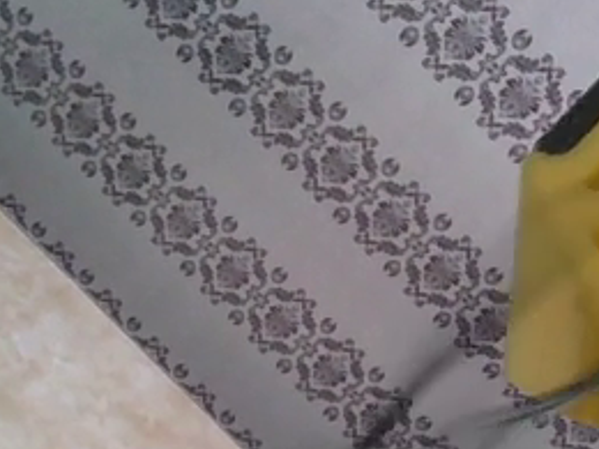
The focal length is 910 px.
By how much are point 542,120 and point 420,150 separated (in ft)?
0.305

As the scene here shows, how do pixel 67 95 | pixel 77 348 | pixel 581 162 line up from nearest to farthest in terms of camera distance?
pixel 581 162 → pixel 77 348 → pixel 67 95

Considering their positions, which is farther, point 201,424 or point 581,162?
point 201,424

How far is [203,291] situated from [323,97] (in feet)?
0.642

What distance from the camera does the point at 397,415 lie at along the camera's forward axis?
771mm

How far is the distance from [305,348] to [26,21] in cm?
35.6

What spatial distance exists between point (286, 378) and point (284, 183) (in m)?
0.172

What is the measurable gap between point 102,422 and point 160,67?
0.292 metres

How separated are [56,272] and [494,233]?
34.6 cm

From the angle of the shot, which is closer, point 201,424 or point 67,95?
point 201,424

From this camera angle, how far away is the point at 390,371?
764 millimetres

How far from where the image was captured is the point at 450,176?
71.5cm

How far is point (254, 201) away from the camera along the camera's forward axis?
0.760 meters

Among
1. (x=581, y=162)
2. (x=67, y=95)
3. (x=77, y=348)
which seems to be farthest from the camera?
(x=67, y=95)

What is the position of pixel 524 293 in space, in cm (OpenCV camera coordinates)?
(2.8, 0.9, 11.1)

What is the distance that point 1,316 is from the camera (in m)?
0.638

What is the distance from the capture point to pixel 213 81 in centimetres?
74.6

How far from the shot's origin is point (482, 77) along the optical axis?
2.271ft

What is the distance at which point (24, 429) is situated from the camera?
0.574 metres

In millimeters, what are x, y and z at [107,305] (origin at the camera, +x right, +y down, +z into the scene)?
(-174, 74, 818)

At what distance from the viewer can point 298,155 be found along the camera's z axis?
2.434 feet

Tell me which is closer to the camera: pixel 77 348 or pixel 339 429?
pixel 77 348

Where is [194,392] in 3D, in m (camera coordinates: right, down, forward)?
(-0.096, 0.154, 0.816)
